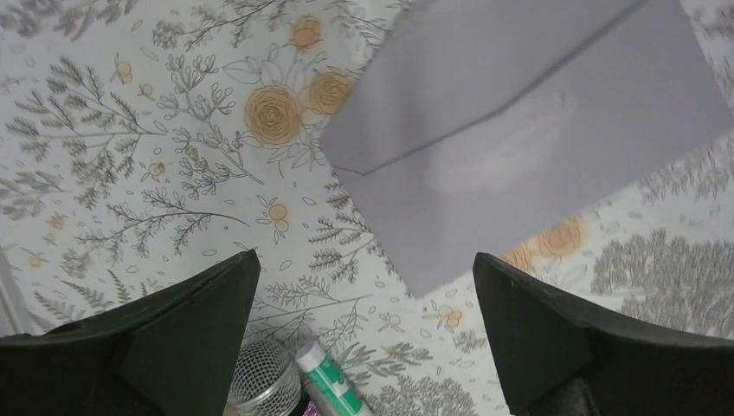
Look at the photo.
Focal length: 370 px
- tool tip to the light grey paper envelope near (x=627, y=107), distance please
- 19.2 cm
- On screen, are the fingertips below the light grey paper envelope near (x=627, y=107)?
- yes
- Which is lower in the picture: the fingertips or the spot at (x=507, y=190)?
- the fingertips
